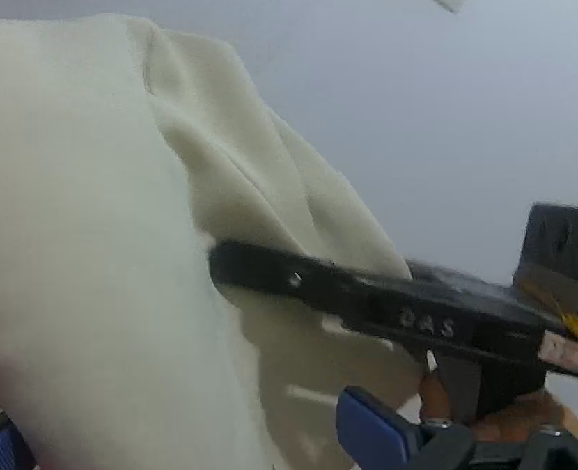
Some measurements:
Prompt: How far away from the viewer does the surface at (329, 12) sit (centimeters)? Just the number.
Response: 105.3

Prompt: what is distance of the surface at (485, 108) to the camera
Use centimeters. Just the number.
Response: 105.6

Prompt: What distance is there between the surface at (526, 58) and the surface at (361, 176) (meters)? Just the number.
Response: 0.481

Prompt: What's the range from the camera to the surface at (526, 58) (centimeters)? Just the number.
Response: 103.7

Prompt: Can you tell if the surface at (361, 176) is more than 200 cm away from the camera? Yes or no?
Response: no

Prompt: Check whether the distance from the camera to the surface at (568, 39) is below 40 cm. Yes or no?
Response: no

